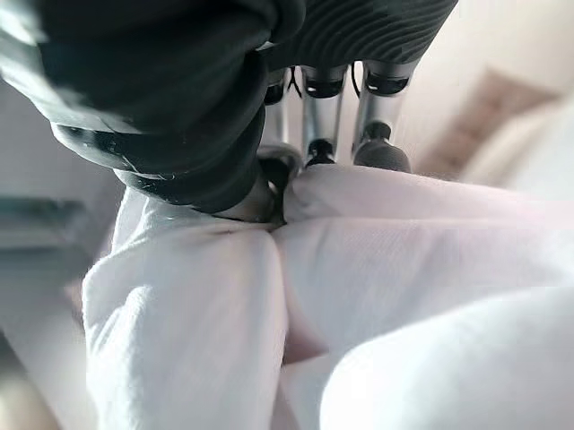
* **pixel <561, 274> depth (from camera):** 0.089 m
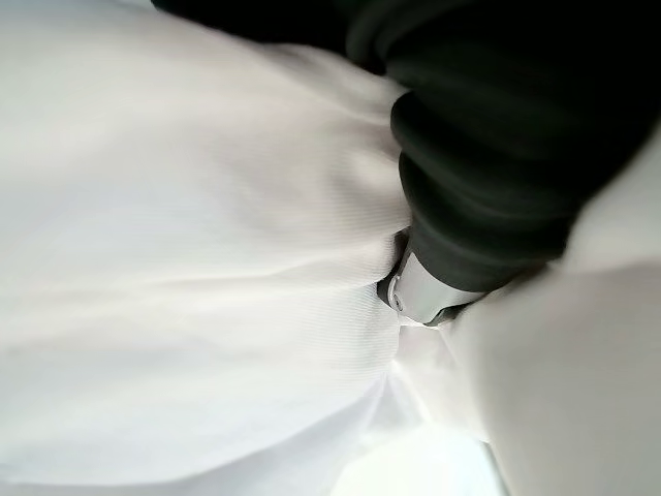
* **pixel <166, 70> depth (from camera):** 0.090 m
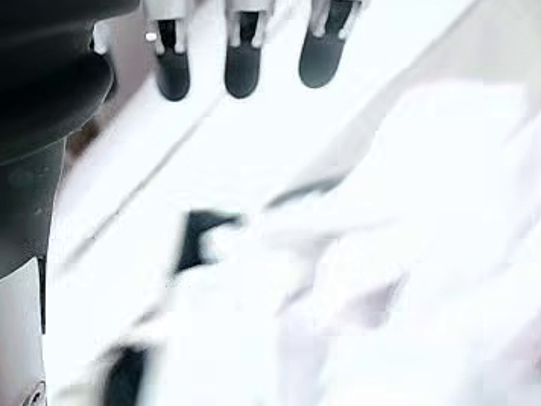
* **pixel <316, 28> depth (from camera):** 0.175 m
